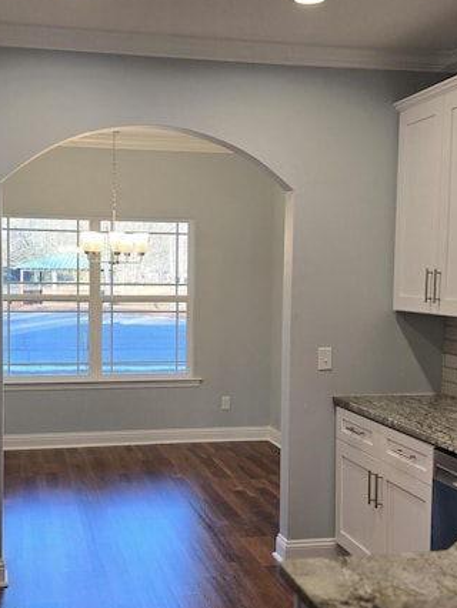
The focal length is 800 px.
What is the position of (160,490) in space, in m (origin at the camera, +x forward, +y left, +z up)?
(5.77, 0.50, -1.37)

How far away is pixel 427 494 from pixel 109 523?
2324 millimetres

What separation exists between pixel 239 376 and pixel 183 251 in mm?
1285

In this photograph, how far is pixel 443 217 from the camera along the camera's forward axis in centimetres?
395

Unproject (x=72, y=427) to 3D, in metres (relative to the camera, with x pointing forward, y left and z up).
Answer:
(7.16, 1.43, -1.13)

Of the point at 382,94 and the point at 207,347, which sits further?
the point at 207,347

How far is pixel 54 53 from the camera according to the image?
154 inches

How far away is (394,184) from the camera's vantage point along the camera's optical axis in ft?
14.5

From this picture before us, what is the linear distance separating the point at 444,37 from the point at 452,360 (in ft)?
5.47

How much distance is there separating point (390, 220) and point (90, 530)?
256 cm

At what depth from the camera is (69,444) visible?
280 inches

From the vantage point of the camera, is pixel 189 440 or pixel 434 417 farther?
pixel 189 440

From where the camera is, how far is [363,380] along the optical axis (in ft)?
14.4

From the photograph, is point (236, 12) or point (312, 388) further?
point (312, 388)

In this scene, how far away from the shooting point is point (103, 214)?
7.24 meters

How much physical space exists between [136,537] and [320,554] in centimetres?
113

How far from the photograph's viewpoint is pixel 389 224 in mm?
4421

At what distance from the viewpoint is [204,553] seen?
446cm

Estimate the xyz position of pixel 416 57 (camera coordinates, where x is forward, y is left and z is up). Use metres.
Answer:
(4.33, -0.99, 1.30)

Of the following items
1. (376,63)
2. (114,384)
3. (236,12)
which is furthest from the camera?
(114,384)

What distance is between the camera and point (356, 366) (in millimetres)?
4372

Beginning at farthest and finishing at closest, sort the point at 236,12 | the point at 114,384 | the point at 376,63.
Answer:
the point at 114,384 → the point at 376,63 → the point at 236,12

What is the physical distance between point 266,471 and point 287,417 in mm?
2171
